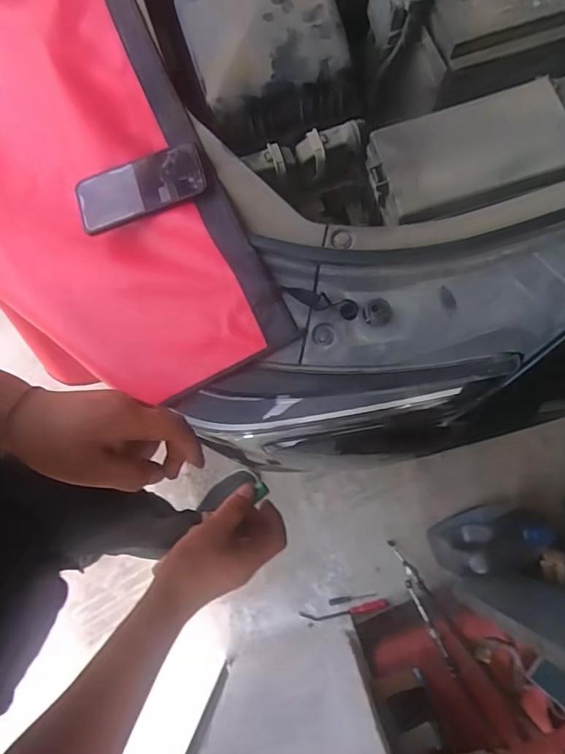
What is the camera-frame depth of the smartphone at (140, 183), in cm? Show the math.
Opposite edges: (79, 212), (203, 167)
True size parallel to the image plane ≈ 17.1 cm
Size in pixels = √((203 − 79)² + (212 − 167)²) = 132 px
Focal length ≈ 490 px
Distance = focal length × true size / size in pixels = 490 × 17.1 / 132 = 63.5 cm
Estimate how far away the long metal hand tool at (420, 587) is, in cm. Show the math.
Opposite edges: (391, 540), (458, 676)
True size parallel to the image plane ≈ 36.5 cm
Size in pixels = √((458 − 391)² + (676 − 540)²) = 152 px
Distance = focal length × true size / size in pixels = 490 × 36.5 / 152 = 117.7 cm
